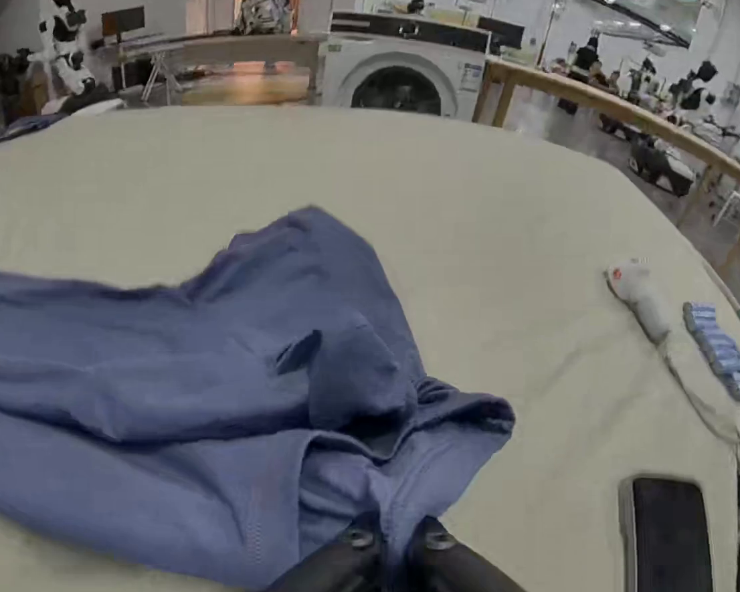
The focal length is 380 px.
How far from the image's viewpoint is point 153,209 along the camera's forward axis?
461 mm

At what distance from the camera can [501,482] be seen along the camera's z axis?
220 millimetres

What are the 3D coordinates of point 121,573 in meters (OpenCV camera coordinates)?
(-0.155, 0.158, 0.154)

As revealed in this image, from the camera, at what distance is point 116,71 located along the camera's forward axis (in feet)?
13.10

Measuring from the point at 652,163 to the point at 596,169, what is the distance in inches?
132.29

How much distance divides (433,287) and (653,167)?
412.7 centimetres

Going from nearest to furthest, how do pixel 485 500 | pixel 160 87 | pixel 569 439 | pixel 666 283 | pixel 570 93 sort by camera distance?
1. pixel 485 500
2. pixel 569 439
3. pixel 666 283
4. pixel 570 93
5. pixel 160 87

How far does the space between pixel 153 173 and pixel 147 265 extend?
279 millimetres

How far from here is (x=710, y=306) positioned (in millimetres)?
411

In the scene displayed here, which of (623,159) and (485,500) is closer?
(485,500)

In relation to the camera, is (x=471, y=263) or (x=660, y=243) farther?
(x=660, y=243)

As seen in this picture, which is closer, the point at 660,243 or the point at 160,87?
the point at 660,243

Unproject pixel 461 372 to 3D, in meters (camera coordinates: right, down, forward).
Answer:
(0.073, 0.060, 0.291)

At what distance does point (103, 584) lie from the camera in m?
0.15

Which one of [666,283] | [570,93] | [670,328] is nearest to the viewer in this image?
[670,328]

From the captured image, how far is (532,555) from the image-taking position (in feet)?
0.59

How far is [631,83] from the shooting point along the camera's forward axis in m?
4.63

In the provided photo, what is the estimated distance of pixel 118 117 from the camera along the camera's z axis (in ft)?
2.94

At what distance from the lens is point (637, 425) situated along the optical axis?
0.841ft

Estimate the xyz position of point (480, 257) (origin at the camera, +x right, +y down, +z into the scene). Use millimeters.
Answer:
(124, -45, 421)

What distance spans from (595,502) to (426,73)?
147.7 centimetres

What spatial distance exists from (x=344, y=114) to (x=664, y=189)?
3947mm

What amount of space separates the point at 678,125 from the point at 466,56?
11.159 ft
